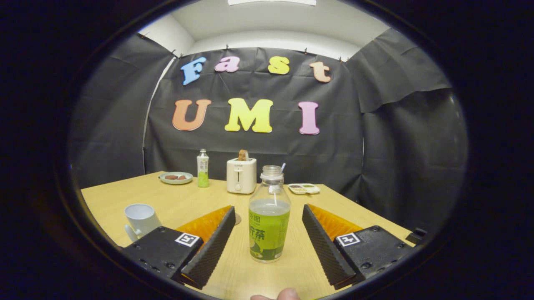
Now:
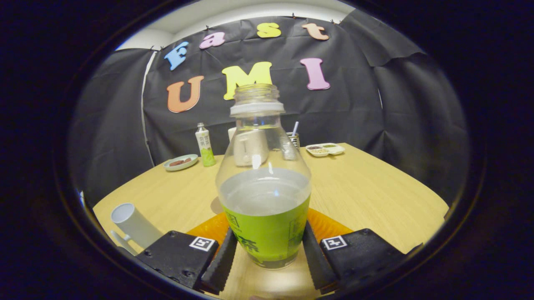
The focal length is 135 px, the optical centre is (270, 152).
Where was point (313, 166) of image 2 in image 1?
[293, 200]
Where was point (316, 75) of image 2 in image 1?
[309, 120]
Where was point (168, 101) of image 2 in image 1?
[173, 116]
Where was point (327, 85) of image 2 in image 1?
[317, 130]
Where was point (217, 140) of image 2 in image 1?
[212, 166]
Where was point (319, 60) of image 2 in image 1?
[316, 104]
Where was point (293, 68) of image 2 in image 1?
[291, 110]
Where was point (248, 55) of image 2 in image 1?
[254, 90]
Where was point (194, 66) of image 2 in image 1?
[205, 88]
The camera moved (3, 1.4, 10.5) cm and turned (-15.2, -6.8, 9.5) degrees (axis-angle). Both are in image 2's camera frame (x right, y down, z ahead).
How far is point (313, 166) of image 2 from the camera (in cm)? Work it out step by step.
Match in image 1: (293, 200)
Lens distortion: too large to triangulate
Depth ≈ 45.2 cm
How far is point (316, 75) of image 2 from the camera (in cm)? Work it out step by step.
Match in image 1: (309, 120)
Lens distortion: too large to triangulate
Depth ≈ 65.9 cm
